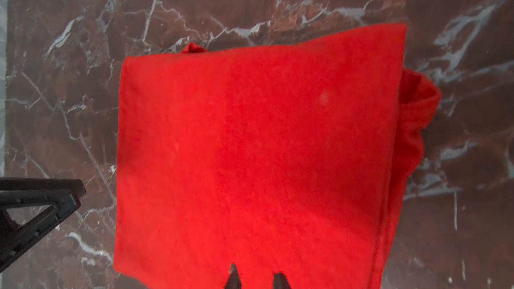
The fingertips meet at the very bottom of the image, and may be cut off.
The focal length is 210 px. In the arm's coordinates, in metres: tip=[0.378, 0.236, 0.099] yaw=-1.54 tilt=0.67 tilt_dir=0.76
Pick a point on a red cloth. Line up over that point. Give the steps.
Red cloth: pixel (271, 149)
Spot straight below the gripper: (292, 239)
Error right in the picture: about -0.013 m
Error up in the picture: about 0.059 m
Picture right, in the arm's axes = (cos(yaw), sin(yaw)) = (cos(-1.54), sin(-1.54)) = (0.031, -1.000)
Picture up, in the arm's axes = (-sin(yaw), cos(yaw)) = (1.000, 0.031)
Move = error right * picture right + error up * picture up = -0.013 * (0.031, -1.000) + 0.059 * (1.000, 0.031) = (0.059, 0.015) m
Target = tip + move = (0.378, 0.236) + (0.059, 0.015) = (0.437, 0.251) m
Length of the move = sqrt(0.059^2 + 0.015^2) = 0.061 m
Lined up to begin with (within 0.02 m)? 0.061 >= 0.02, so no
